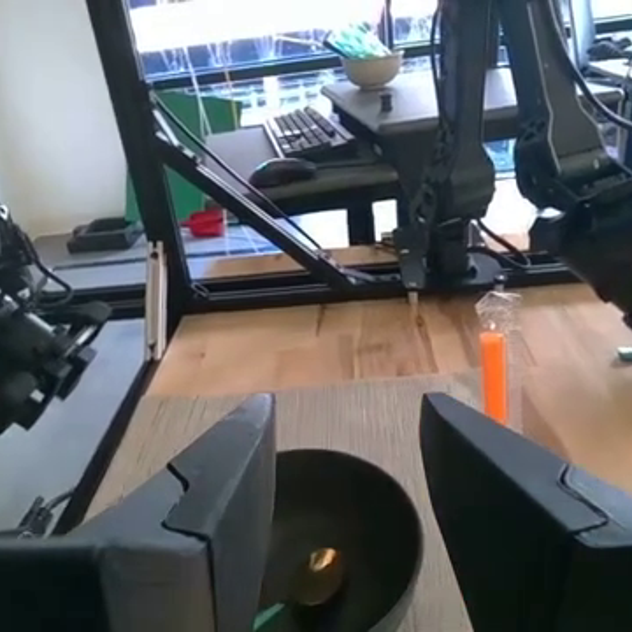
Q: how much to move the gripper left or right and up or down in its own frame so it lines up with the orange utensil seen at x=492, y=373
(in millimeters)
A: 49 millimeters to the right / 24 millimeters down
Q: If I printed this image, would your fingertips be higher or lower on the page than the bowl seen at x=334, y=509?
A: higher
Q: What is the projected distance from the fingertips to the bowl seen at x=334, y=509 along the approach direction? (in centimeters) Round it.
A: 23 centimeters
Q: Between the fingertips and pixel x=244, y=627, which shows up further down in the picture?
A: pixel x=244, y=627
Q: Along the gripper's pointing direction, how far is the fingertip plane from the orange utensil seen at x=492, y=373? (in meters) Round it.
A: 0.07 meters
